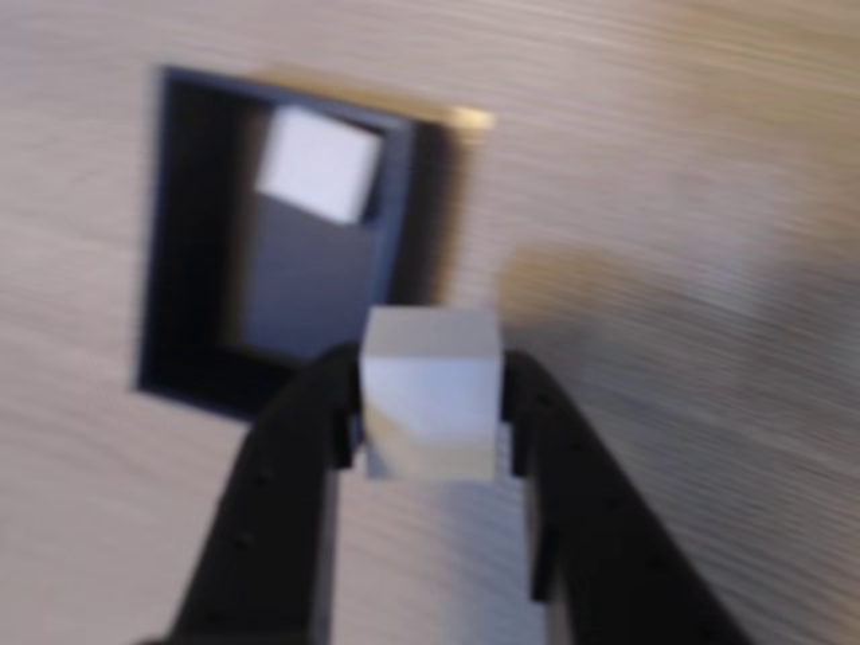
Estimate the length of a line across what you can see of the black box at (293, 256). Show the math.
Physical span ≈ 7.0 cm
Endpoints: (154, 233), (427, 279)
Span in pixels = √((427 − 154)² + (279 − 233)²) = 277 px
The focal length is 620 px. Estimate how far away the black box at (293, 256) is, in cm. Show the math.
Distance = focal length × physical span / span in pixels = 620 × 7.0 / 277 = 15.7 cm
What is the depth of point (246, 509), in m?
0.08
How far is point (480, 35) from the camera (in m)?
0.14
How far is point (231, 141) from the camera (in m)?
0.16
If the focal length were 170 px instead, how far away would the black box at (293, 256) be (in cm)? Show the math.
Distance = focal length × physical span / span in pixels = 170 × 7.0 / 277 = 4.3 cm
